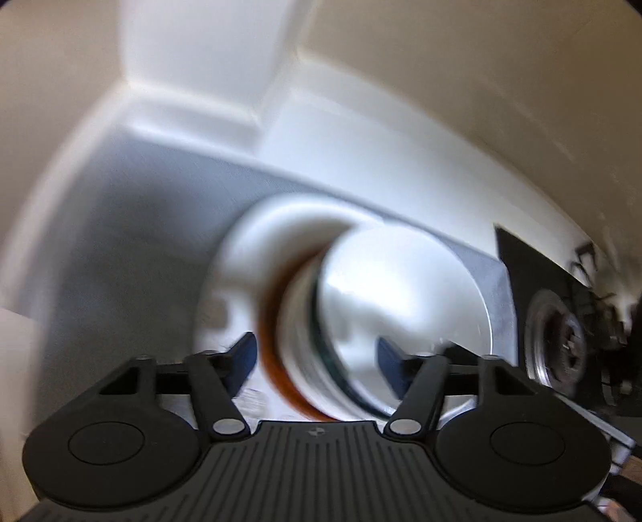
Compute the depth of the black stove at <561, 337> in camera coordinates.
Along the camera's viewing axis, the black stove at <561, 337> is 32.7 cm out.
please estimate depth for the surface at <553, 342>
The surface at <553, 342> is at a depth of 33.3 cm.
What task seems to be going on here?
The gripper seems to be handling dishes, perhaps to pick one up or put one down.
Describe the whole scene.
A black two-fingered gripper reaches over a group of round dishes resting on a grey surface in the corner of a kitchen counter. The counter has a white edge against beige walls, and part of a black stove with a burner is on the right. The picture is rather blurry.
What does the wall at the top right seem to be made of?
It seems to be covered in smooth beige tile or stone.
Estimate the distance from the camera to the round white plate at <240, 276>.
The distance between the lens and the round white plate at <240, 276> is 21.5 cm.
